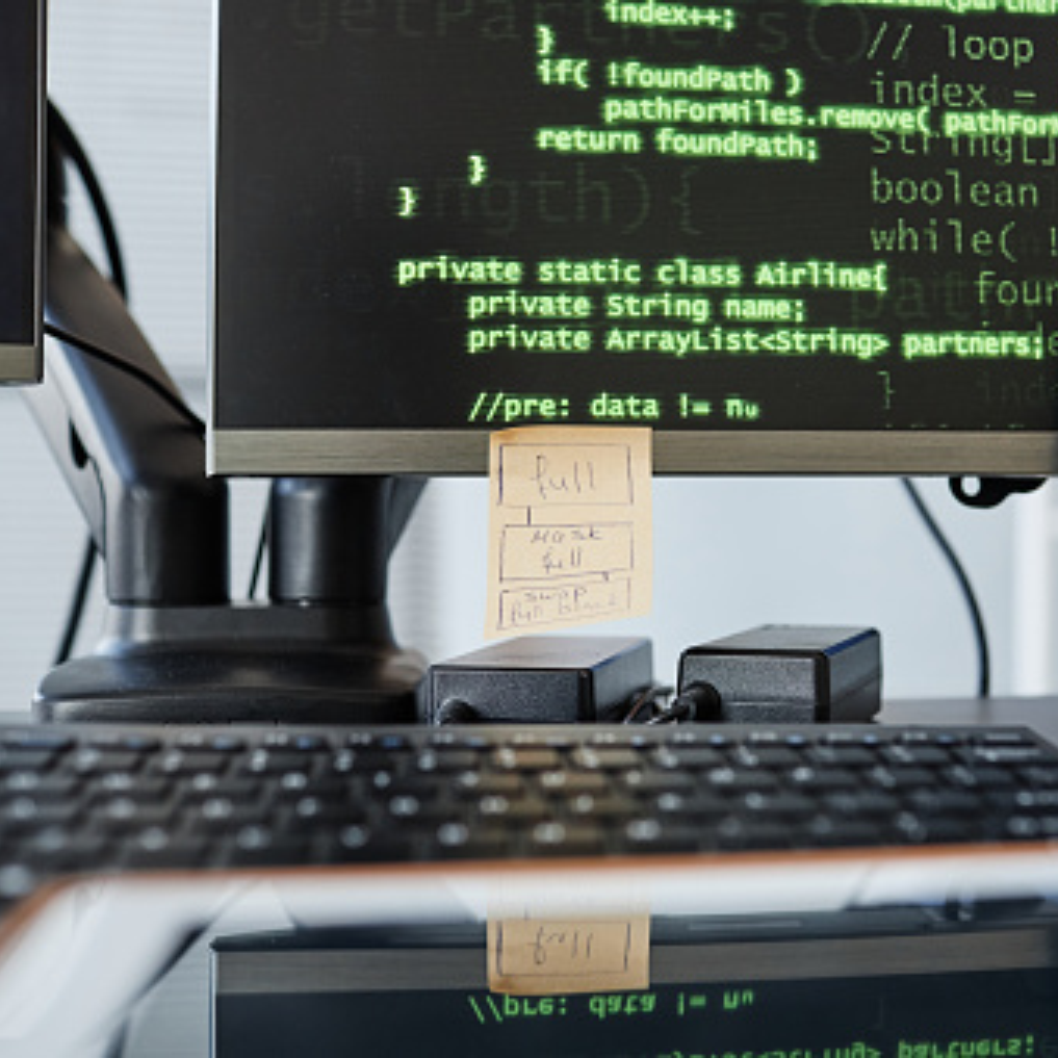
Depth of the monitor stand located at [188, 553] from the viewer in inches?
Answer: 34.0
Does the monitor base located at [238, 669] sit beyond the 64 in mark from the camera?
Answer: Nope.
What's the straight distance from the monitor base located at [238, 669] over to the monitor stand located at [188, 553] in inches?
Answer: 2.8
